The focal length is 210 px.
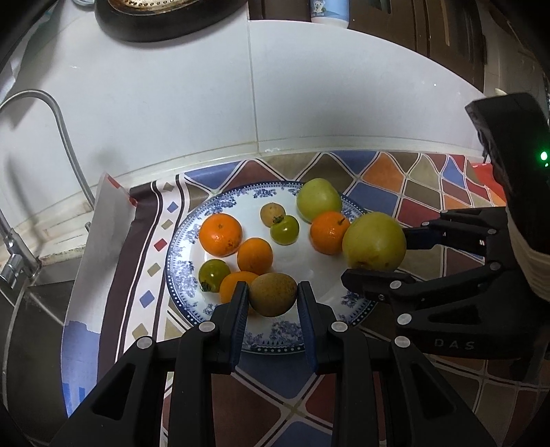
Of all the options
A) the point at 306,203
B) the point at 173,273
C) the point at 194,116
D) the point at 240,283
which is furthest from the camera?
the point at 194,116

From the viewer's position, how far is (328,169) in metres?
0.296

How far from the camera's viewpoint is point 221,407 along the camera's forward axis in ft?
0.340

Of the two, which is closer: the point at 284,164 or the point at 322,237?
the point at 322,237

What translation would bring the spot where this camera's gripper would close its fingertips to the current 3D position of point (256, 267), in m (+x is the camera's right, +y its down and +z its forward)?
(-0.013, -0.007, 0.038)

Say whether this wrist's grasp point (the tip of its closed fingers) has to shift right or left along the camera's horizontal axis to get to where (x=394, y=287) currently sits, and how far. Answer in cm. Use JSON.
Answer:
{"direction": "right", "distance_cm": 6.7}

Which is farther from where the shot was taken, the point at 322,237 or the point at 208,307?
the point at 322,237

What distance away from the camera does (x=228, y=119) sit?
0.255 metres

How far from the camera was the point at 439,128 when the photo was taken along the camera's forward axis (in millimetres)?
317

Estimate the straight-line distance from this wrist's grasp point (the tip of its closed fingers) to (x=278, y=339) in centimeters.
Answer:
3.8

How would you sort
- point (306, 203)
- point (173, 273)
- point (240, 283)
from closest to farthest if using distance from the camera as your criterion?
1. point (240, 283)
2. point (173, 273)
3. point (306, 203)

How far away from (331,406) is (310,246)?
147 millimetres

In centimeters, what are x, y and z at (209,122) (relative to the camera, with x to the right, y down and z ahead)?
(-8.6, -15.1, 25.1)

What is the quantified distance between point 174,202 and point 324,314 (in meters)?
0.267

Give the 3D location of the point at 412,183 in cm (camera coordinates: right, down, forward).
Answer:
(24.8, -8.8, 30.7)

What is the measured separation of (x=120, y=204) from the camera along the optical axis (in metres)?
0.227

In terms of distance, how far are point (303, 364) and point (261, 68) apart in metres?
0.322

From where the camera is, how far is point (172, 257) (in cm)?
19.2

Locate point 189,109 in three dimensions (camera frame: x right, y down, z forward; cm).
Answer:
(-11.1, -16.5, 23.1)

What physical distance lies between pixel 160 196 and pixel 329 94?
0.290 m

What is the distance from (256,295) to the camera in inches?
4.24

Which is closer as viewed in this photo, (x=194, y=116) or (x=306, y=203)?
(x=306, y=203)

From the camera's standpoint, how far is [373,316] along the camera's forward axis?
149 mm

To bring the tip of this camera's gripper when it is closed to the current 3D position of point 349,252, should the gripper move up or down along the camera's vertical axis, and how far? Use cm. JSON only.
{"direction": "up", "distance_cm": 2.2}

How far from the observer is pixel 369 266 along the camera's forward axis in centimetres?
13.0

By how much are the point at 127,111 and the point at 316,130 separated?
28.1cm

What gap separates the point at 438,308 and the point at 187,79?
324mm
